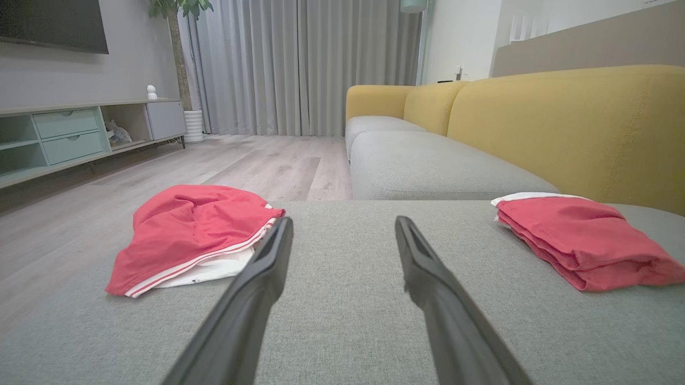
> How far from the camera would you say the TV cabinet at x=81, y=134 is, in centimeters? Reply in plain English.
In this image, the depth of the TV cabinet at x=81, y=134 is roughly 160.0 centimeters.
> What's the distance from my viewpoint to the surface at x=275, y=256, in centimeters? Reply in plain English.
The camera sees the surface at x=275, y=256 at a depth of 8.2 centimeters.
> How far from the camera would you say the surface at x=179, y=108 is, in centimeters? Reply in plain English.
In this image, the depth of the surface at x=179, y=108 is roughly 258.7 centimeters.
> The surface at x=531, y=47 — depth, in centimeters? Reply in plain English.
The z-distance from the camera to the surface at x=531, y=47 is 134.3 centimeters.
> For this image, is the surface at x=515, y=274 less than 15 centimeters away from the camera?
No
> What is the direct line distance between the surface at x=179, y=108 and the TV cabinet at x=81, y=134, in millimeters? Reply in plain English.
A straight line from the surface at x=179, y=108 to the TV cabinet at x=81, y=134 would be 1113 millimeters long.
